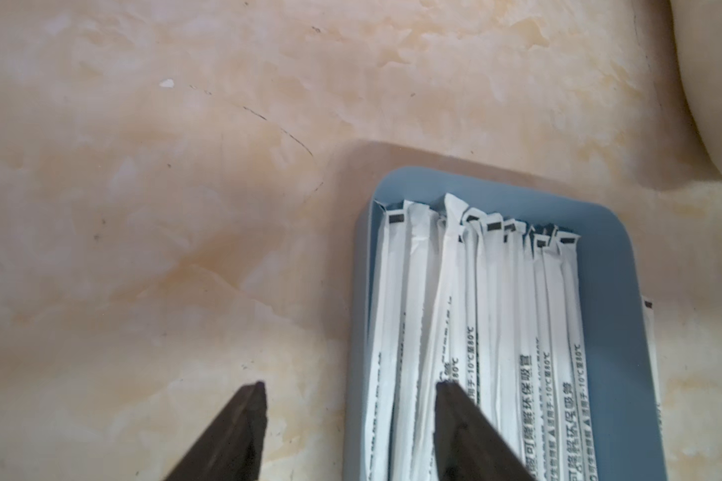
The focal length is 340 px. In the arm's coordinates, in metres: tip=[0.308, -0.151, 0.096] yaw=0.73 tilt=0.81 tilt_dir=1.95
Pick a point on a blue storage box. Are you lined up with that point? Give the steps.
Blue storage box: at (630, 456)
Going straight down, the gripper lands at: (290, 362)
Gap right in the image ≈ 0.200 m
Gap up in the image ≈ -0.054 m
Image right, in the arm's axes = (cos(yaw), sin(yaw)) = (cos(0.73), sin(0.73)) = (0.745, 0.667)
Image up, in the arm's axes = (-sin(yaw), cos(yaw)) = (-0.667, 0.745)
Move = gap right × image right + gap up × image up = 0.200 × (0.745, 0.667) + (-0.054) × (-0.667, 0.745) = (0.185, 0.093) m
Target = tip + move = (0.308, -0.151) + (0.185, 0.093) = (0.493, -0.058) m
Distance to move = √(0.185² + 0.093²) = 0.207 m
Lined up (within 0.02 m)? 0.207 ≥ 0.02, so no
